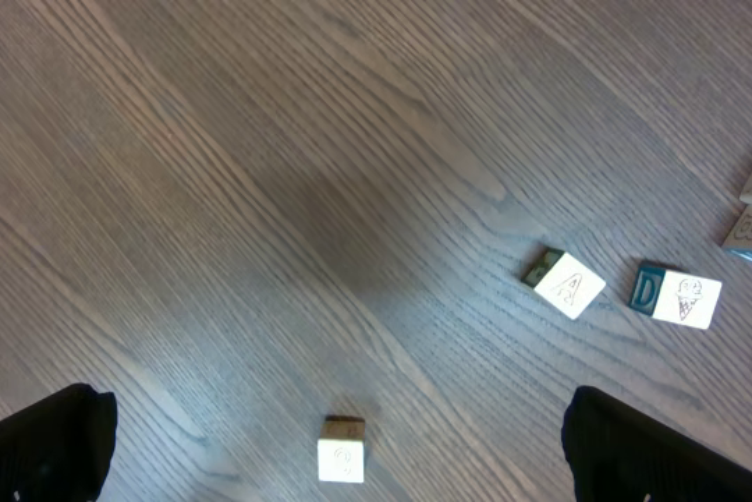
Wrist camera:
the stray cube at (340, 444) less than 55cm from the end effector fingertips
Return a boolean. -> true
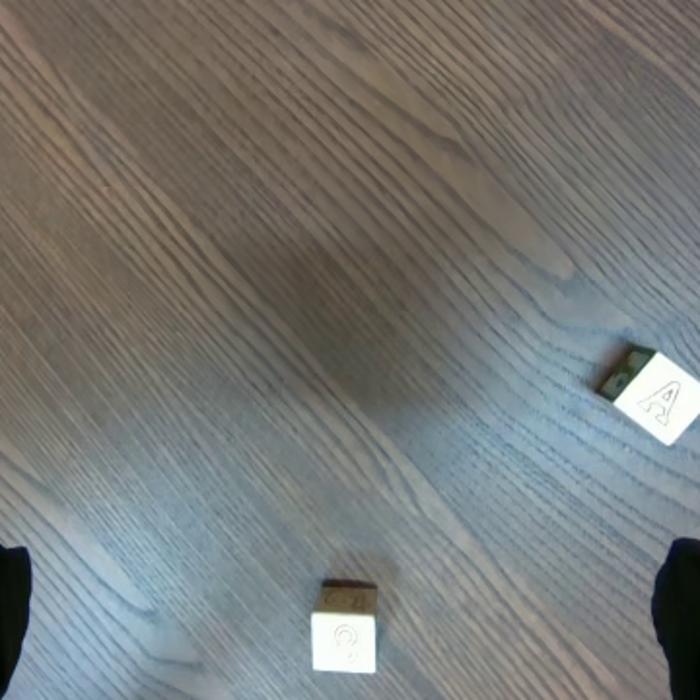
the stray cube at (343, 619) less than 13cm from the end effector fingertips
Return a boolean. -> false
